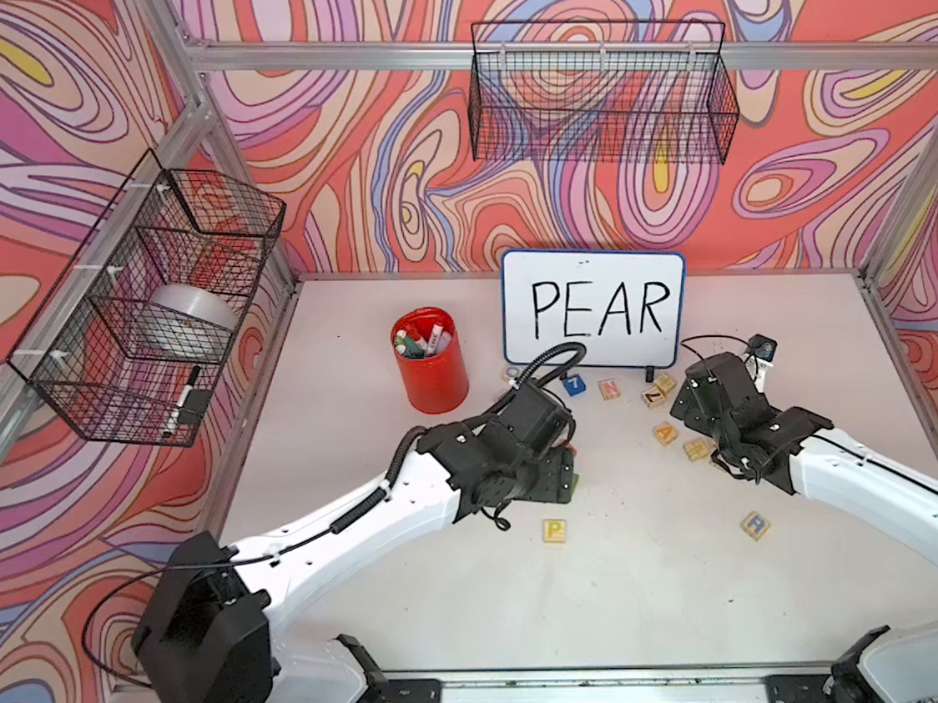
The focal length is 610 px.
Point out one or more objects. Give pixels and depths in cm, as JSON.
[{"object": "wooden block blue R", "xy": [755, 524], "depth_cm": 89.4}, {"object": "white tape roll in basket", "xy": [180, 320], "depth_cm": 70.6}]
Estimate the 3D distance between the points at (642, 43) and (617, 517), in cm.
71.3
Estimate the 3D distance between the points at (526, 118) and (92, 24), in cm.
58.5
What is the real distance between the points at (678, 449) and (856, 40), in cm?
68.5
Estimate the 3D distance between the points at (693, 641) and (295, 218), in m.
0.99
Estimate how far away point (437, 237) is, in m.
1.19
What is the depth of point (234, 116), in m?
0.99
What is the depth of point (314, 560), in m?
0.45
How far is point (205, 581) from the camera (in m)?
0.42
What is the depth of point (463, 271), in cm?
126.3
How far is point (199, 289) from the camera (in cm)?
75.7
